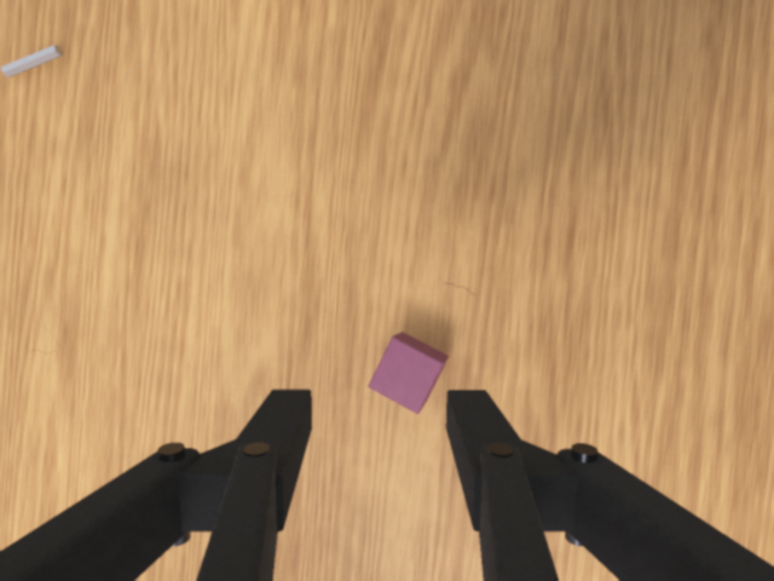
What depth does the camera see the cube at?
20.0cm.

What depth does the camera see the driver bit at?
25.4cm.

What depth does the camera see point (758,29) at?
19.5cm.

